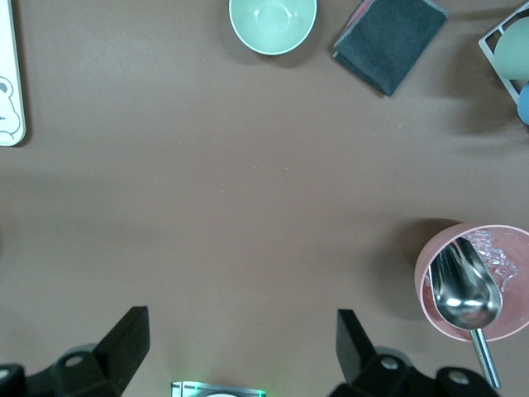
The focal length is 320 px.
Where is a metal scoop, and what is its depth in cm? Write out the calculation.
Position in the image: (467, 295)
Endpoints: (456, 326), (501, 299)
Span in pixels = √((501 - 456)² + (326 - 299)²) = 52 px
Physical span ≈ 8.1 cm
Depth = focal length × physical span / span in pixels = 320 × 8.1 / 52 = 49.8 cm
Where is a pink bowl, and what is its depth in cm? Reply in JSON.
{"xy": [511, 239], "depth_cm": 50.1}
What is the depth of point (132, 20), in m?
0.49
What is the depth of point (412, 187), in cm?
54.0
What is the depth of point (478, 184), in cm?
53.5
